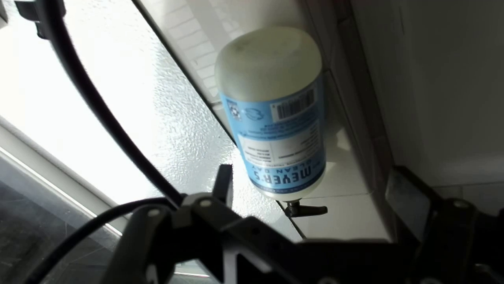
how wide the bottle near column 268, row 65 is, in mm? 61 millimetres.
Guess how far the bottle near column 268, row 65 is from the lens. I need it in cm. 15.9 centimetres.
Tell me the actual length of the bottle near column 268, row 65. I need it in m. 0.121 metres.
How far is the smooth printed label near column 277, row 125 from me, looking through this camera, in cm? 17.0 centimetres.
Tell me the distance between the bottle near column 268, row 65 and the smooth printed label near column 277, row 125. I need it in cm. 3.5 centimetres.
